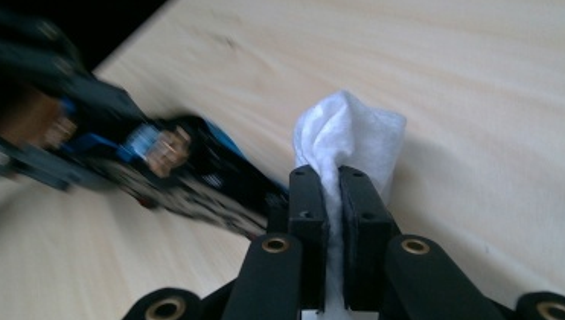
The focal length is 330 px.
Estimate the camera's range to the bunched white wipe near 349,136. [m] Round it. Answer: 0.10 meters
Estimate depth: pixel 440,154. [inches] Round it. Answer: 5 inches
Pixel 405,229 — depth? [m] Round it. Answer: 0.12 meters
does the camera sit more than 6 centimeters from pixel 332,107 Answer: yes
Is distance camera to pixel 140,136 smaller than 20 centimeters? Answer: yes
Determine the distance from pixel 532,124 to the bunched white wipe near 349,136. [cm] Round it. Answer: 8 centimeters
